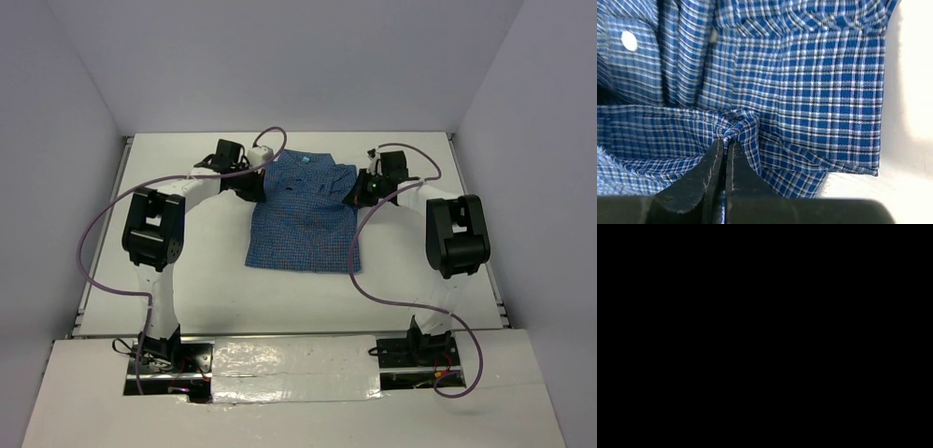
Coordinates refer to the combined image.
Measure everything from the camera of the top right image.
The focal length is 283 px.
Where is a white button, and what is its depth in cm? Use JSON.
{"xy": [629, 40], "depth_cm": 19.2}
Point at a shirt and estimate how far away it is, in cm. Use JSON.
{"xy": [789, 49], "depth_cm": 14.0}
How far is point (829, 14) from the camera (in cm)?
12.3
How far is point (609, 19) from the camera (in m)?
0.198
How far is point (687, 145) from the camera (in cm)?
19.6
